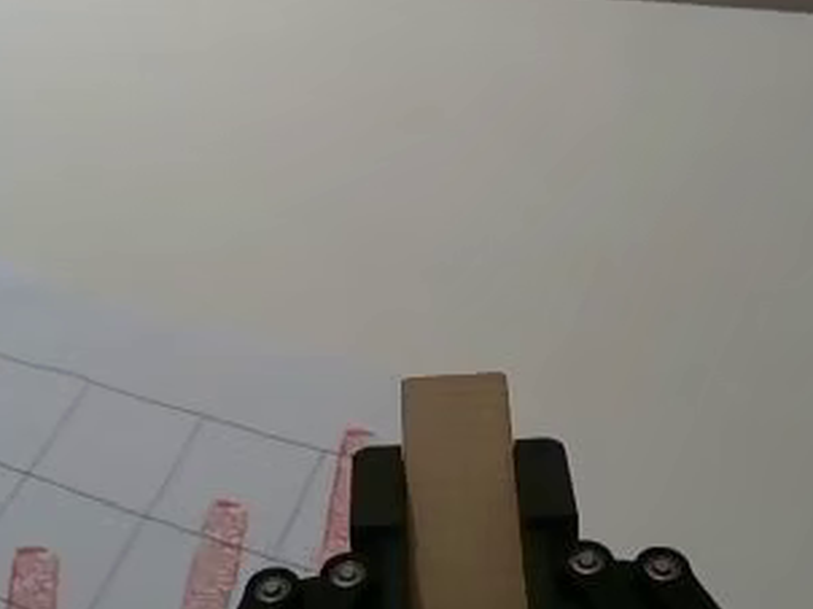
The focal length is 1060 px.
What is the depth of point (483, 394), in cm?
16.9
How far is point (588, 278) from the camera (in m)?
0.323
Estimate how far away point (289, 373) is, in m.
0.313
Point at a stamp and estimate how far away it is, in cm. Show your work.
Location: (461, 529)
Opposite edges: (410, 536), (520, 529)
Size in pixels = √((520 − 410)² + (536 − 529)²) = 110 px
Real size ≈ 1.7 cm
Distance from the camera = focal length × real size ÷ size in pixels = 1060 × 1.7 ÷ 110 = 16.4 cm
